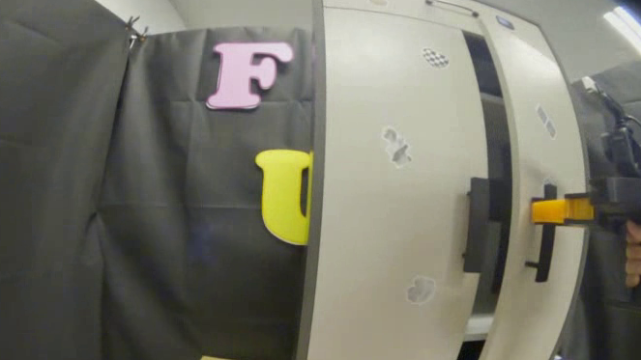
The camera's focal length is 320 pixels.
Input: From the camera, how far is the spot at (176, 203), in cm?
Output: Somewhere near 88.1 centimetres.
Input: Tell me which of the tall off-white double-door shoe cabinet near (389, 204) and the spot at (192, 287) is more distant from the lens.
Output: Probably the spot at (192, 287).
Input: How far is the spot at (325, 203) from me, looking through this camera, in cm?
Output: The spot at (325, 203) sits about 42.6 centimetres away.
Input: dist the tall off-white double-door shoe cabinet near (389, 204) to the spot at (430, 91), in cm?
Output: Estimated: 21.9 centimetres.
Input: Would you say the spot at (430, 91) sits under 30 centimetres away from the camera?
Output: no
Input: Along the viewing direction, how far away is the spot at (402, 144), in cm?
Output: Estimated at 44.3 centimetres.
